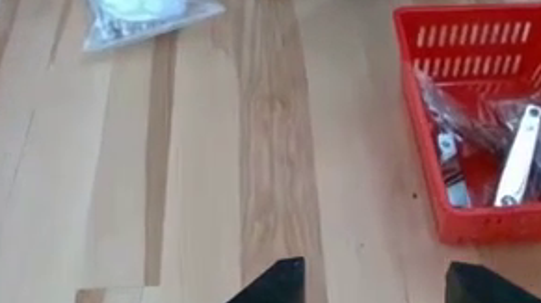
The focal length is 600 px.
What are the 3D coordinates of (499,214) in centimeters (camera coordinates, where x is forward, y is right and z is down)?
(28.8, 11.3, 3.1)

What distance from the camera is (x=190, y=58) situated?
16.94 inches

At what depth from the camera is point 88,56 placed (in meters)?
0.433

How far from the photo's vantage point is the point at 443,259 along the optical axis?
0.332 meters

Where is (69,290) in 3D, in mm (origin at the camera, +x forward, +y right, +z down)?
(327, -106, 75)

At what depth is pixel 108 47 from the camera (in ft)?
1.431

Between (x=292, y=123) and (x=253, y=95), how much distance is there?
0.035 meters

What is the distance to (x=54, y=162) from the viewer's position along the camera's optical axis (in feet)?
1.241

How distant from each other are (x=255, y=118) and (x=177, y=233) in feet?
0.312

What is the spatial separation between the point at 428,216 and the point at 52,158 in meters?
0.230

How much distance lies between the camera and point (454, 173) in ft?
1.164

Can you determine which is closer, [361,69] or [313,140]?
[313,140]

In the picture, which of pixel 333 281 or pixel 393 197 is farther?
pixel 393 197

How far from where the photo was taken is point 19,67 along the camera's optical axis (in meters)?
0.427

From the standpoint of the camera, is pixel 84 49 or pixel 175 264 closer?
pixel 175 264

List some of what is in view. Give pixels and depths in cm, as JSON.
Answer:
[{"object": "red tray", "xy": [523, 145], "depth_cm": 35.1}]

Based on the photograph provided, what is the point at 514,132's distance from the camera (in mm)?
363

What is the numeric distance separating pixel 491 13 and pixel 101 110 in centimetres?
25.8
